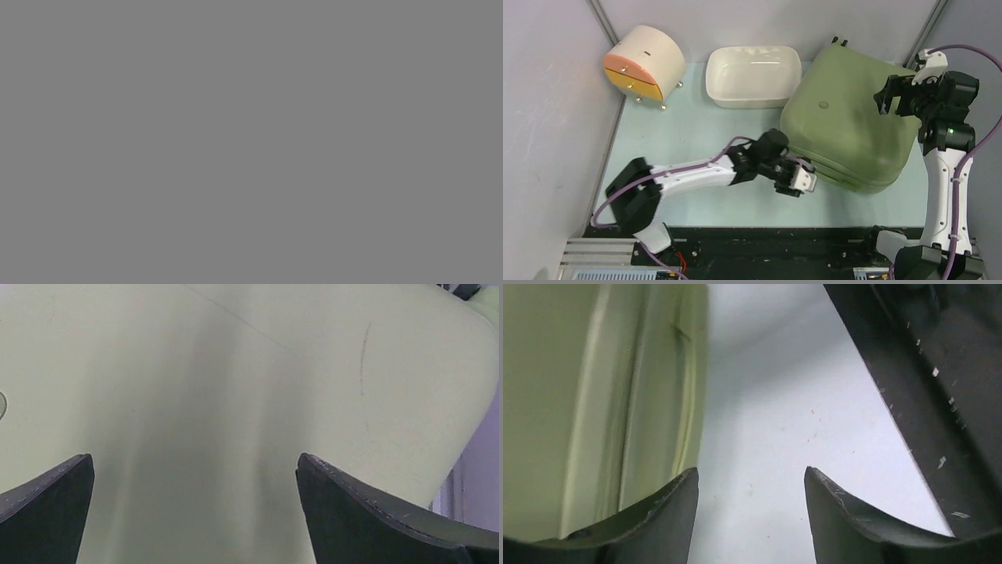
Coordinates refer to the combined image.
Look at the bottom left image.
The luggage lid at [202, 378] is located 11.7 centimeters from the end effector's fingertips.
